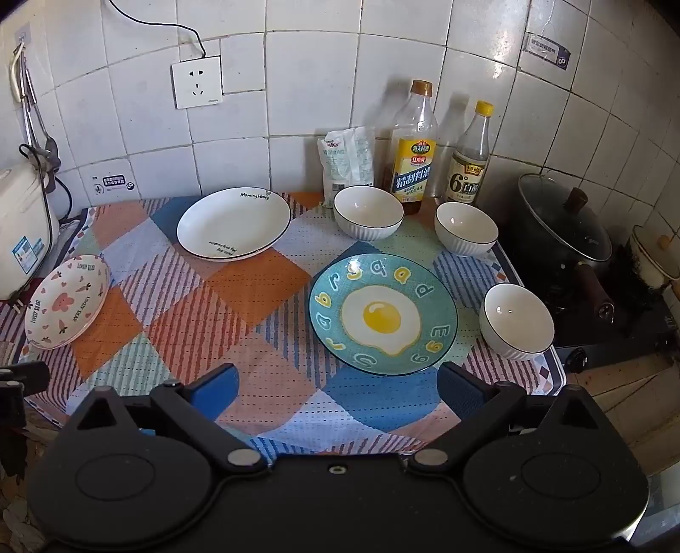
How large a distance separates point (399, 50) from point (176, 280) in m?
0.535

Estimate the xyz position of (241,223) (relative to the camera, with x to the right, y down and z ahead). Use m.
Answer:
(-0.172, -0.127, 0.548)

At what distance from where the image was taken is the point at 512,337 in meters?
0.403

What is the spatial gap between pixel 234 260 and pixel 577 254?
0.593 meters

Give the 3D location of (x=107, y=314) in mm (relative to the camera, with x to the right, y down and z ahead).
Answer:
(-365, 32, 410)

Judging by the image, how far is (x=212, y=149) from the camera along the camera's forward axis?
53.6cm

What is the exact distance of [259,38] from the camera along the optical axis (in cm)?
38.0

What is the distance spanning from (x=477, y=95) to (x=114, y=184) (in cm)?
77.8

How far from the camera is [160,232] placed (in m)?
0.532

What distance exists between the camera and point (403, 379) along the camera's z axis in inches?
15.01

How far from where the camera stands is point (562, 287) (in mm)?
519

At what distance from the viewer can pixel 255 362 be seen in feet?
1.259

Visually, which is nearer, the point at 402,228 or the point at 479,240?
the point at 479,240

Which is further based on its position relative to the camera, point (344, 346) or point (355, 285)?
point (355, 285)

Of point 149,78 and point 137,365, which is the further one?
point 149,78

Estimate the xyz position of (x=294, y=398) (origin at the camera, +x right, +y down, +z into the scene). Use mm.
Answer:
(-49, 123, 358)

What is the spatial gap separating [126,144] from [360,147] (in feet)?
1.562

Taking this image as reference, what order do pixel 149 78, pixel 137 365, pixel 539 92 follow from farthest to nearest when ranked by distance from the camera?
pixel 539 92 > pixel 149 78 > pixel 137 365

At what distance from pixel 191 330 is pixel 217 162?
0.349 metres

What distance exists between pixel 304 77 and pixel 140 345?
1.634ft

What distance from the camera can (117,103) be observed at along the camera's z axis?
0.413 m

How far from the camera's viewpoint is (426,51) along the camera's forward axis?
411mm

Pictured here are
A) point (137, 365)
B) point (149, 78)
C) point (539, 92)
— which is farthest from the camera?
point (539, 92)
